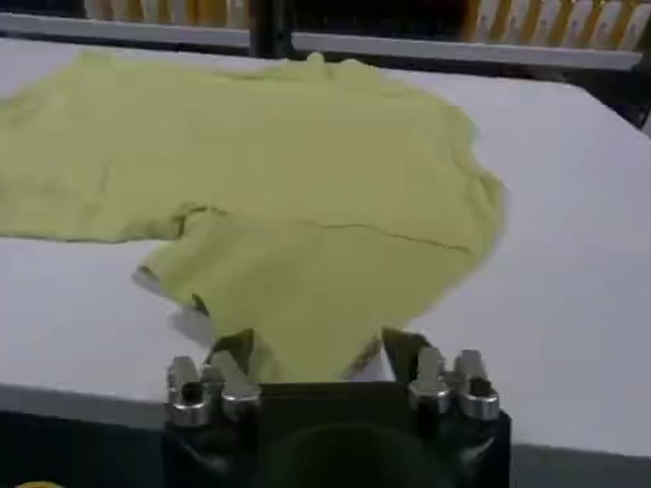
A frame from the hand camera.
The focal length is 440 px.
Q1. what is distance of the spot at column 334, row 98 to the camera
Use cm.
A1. The spot at column 334, row 98 sits 51.7 cm from the camera.

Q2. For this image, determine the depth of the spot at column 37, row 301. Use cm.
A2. Relative to the camera, the spot at column 37, row 301 sits at a depth of 23.3 cm.

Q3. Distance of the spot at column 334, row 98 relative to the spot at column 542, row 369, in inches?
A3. From the spot at column 542, row 369 to the spot at column 334, row 98 it is 15.1 in.

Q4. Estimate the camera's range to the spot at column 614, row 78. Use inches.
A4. The distance from the camera to the spot at column 614, row 78 is 48.9 in.

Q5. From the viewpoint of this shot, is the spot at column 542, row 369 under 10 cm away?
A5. No.

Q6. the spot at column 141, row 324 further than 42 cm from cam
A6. No.

